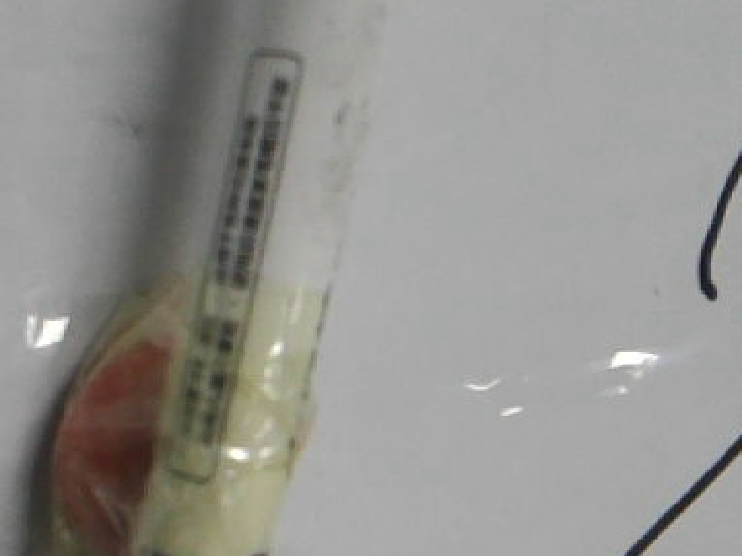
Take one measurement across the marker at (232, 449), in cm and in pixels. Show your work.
Actual span ~ 1.4 cm
Endpoints: (162, 434), (293, 463)
Span in pixels = sqrt((293 - 162)**2 + (463 - 434)**2) = 134 px
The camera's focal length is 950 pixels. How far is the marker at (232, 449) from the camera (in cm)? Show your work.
Depth = focal length * actual span / span in pixels = 950 * 1.4 / 134 = 9.9 cm
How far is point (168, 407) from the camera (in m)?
0.102
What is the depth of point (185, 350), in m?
0.100
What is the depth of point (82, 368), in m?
0.117
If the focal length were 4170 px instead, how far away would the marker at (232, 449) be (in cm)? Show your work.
Depth = focal length * actual span / span in pixels = 4170 * 1.4 / 134 = 43.6 cm
